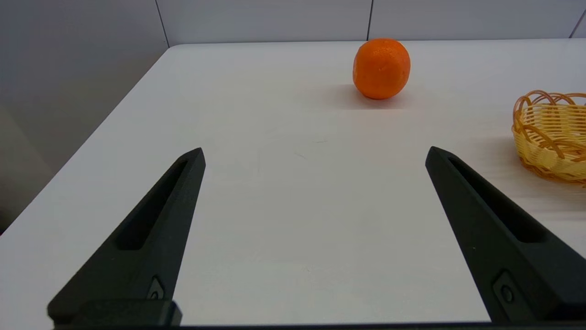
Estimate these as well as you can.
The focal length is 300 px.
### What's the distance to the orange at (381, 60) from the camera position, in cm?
36.0 cm.

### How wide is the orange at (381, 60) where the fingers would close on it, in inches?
2.7 in.

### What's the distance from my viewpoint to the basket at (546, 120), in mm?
312 mm.

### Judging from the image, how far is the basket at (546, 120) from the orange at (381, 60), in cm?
18.8 cm.

